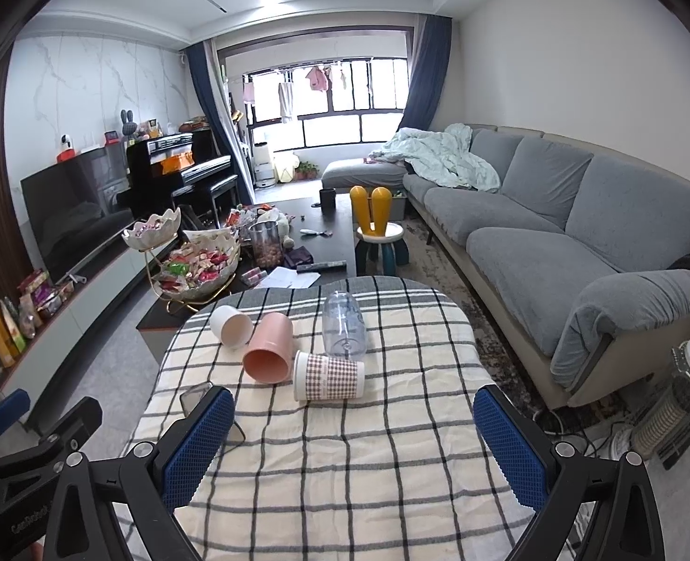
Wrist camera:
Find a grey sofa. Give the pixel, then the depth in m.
583,245, 0.98 meters
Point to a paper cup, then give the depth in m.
329,375, 0.36 meters
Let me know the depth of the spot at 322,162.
About 4.61 meters.
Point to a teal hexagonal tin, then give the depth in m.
No teal hexagonal tin in this image.
